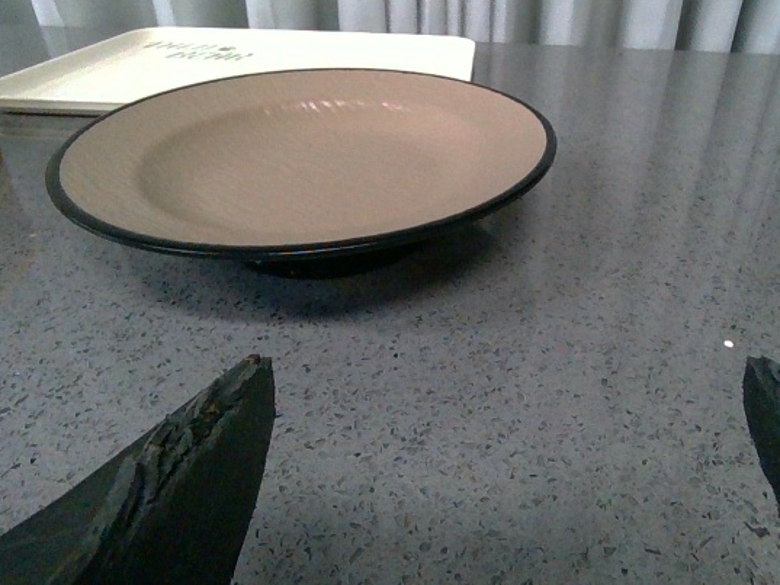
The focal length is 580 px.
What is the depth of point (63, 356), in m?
0.211
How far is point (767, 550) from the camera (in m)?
0.149
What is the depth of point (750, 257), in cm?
27.7
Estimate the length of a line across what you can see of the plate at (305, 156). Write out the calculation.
Real size ≈ 19.9 cm
Edges: (47, 173), (545, 173)
Size in the image = 545 - 47 = 498 px
